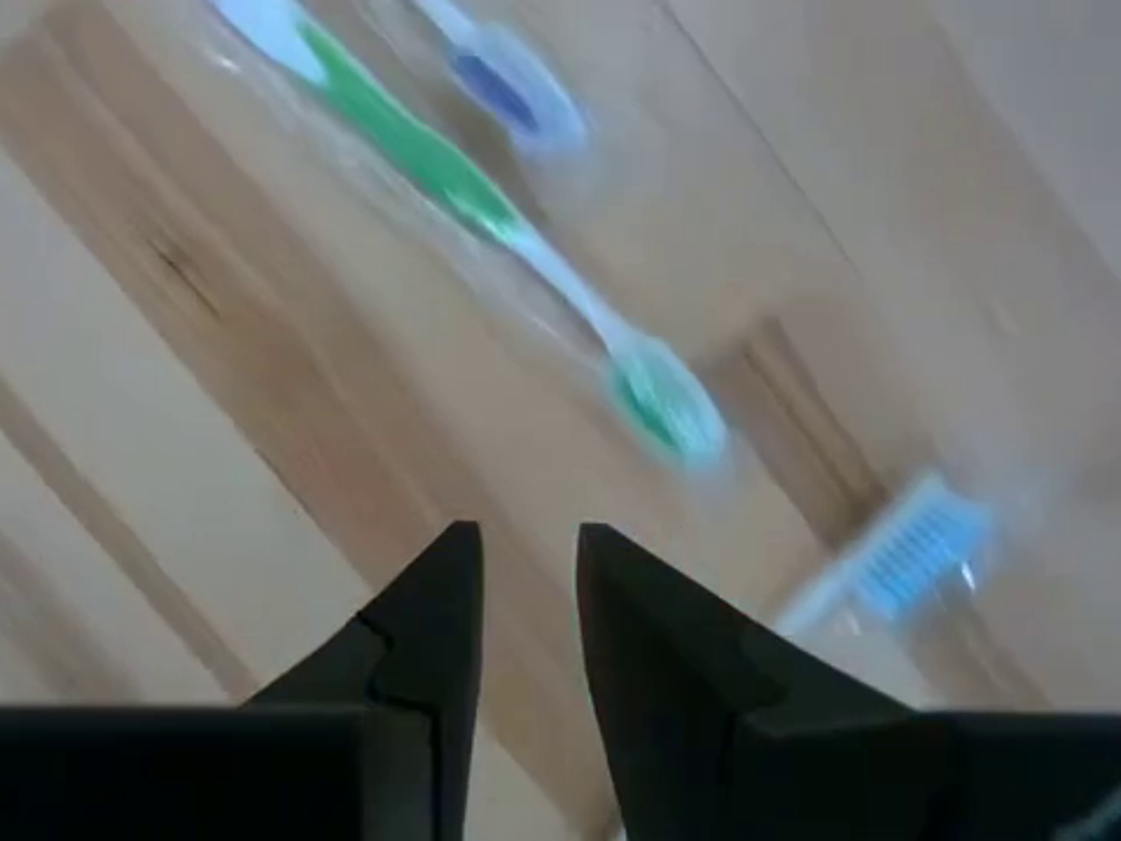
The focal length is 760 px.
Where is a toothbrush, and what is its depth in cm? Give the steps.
Pixel: (932, 529)
Edge pixels: (857, 543), (918, 607)
Span in pixels = sqrt((918 - 857)^2 + (607 - 543)^2) = 88 px
Actual span ≈ 2.1 cm
Distance from the camera = focal length * actual span / span in pixels = 760 * 2.1 / 88 = 18.1 cm
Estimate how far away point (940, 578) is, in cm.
17.3
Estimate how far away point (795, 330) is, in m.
0.168
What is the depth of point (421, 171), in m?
0.165
